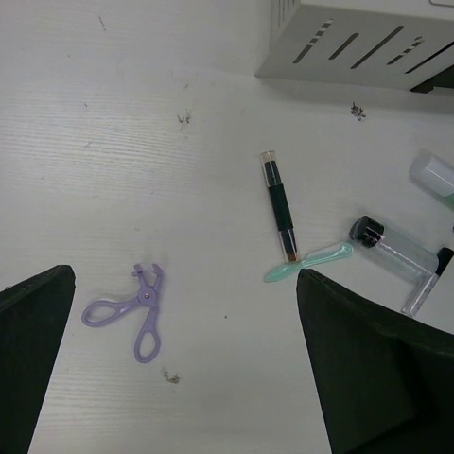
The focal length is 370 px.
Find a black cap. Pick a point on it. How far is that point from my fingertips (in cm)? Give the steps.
Where the fingertips would meet: at (182, 274), depth ≈ 14.9 cm
Black cap: at (367, 231), depth ≈ 38.0 cm
Forward = object depth - fingertip depth = 38.0 - 14.9 = 23.1 cm
Right of the fingertips ≈ 18.2 cm
Down from the fingertips ≈ -1.8 cm
Straight-line distance = √(forward² + right² + down²) = √(23.1² + 18.2² + (-1.8)²) = 29.5 cm
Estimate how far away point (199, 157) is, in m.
0.39
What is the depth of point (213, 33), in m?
0.40
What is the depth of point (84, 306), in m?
0.37
